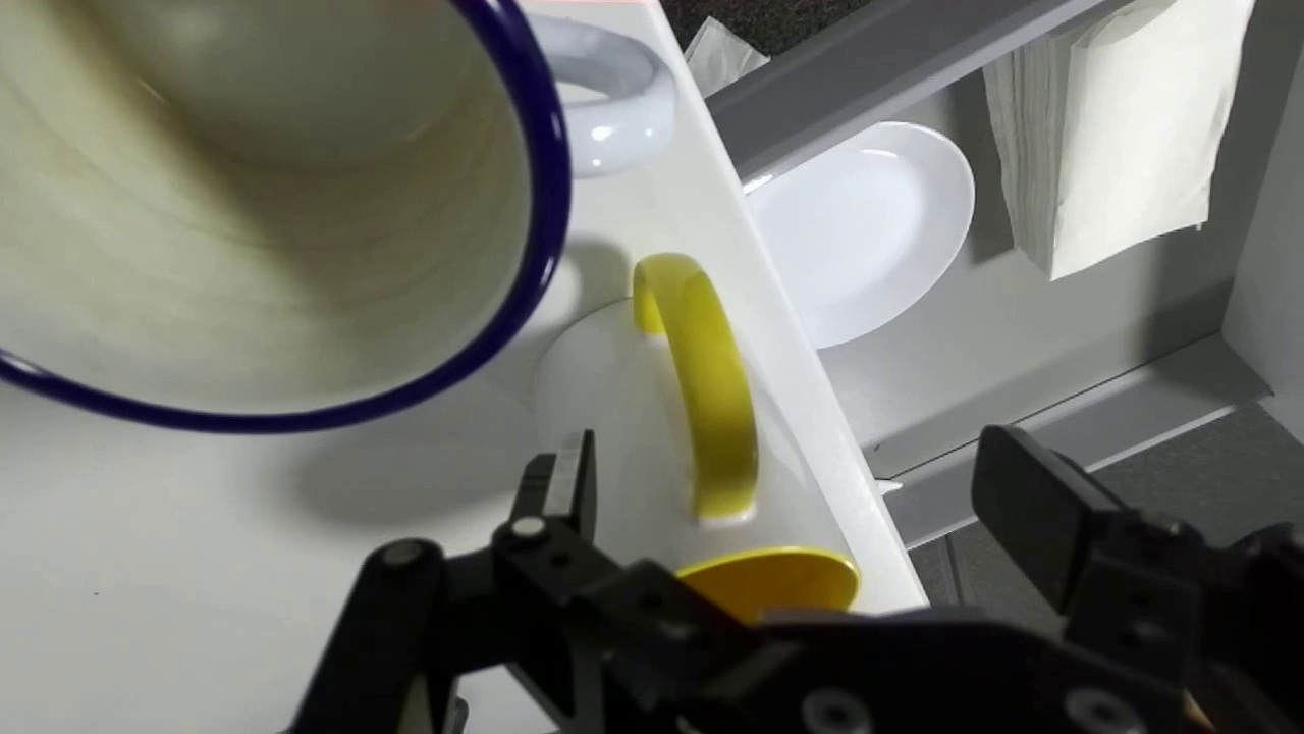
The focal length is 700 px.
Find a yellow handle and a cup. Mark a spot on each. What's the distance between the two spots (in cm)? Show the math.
Yellow handle: pixel (676, 302), depth ≈ 16.9 cm
Cup: pixel (291, 161), depth ≈ 17.3 cm
Gap across the image ≈ 10.2 cm
Depth gap = 17.3 - 16.9 = 0.4 cm
Straight-line distance = sqrt(gap across the image^2 + depth gap^2) = sqrt(10.2^2 + 0.4^2) = 10.2 cm
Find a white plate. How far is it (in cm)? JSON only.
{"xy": [867, 212], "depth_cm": 48.1}
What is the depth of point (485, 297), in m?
0.121
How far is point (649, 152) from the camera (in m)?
0.123
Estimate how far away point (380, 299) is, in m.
0.142
